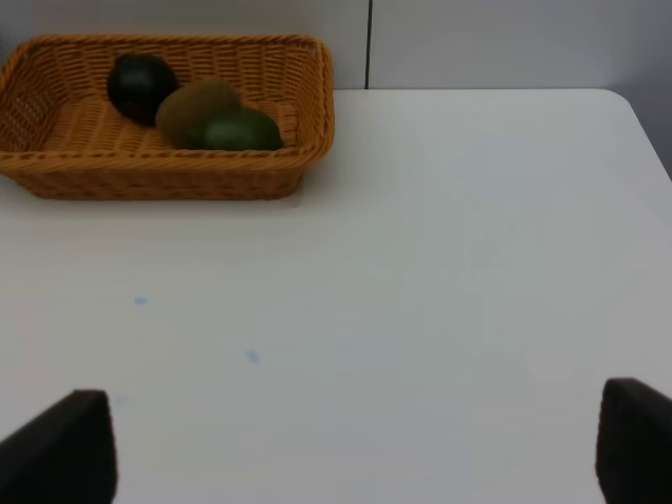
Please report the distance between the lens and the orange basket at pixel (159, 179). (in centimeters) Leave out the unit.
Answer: 51.8
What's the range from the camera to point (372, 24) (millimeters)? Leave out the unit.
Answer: 633
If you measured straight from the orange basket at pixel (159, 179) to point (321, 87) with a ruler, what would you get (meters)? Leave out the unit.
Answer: 0.168
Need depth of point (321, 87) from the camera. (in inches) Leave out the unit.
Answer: 22.7
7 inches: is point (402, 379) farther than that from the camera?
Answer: yes
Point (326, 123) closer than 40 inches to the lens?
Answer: yes
